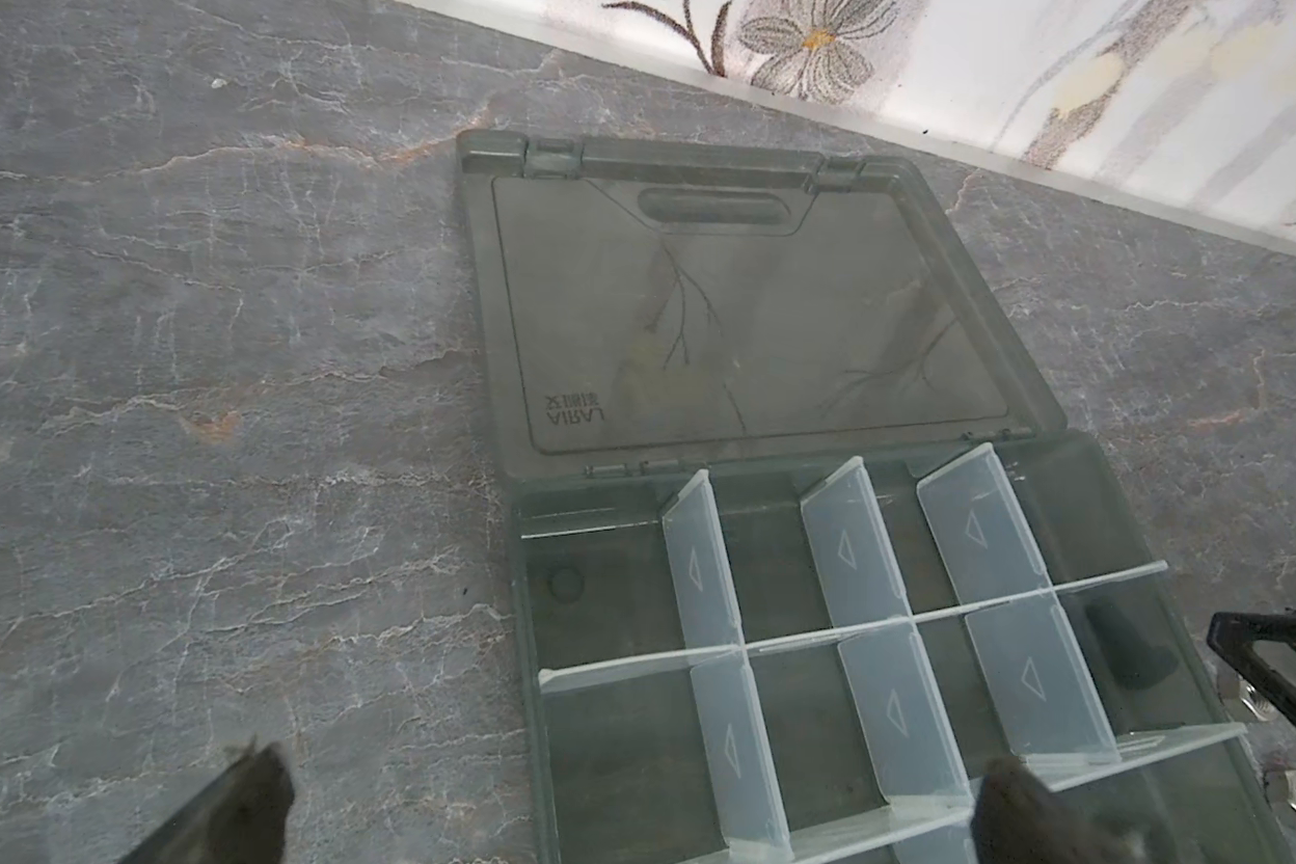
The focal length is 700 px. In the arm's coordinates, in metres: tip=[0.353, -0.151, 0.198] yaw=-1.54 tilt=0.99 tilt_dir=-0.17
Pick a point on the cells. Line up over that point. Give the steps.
Cells: pixel (613, 766)
Where the gripper would land: (473, 794)
Offset right in the image ≈ 0.052 m
Offset up in the image ≈ 0.008 m
Image right, in the arm's axes = (cos(yaw), sin(yaw)) = (cos(-1.54), sin(-1.54)) = (0.031, -1.000)
Image up, in the arm's axes = (-sin(yaw), cos(yaw)) = (1.000, 0.031)
Move = offset right * image right + offset up * image up = 0.052 * (0.031, -1.000) + 0.008 * (1.000, 0.031) = (0.010, -0.052) m
Target = tip + move = (0.353, -0.151) + (0.010, -0.052) = (0.363, -0.203) m
Distance to move = sqrt(0.010^2 + (-0.052)^2) = 0.053 m
Already lined up (within 0.02 m)? 0.053 >= 0.02, so no
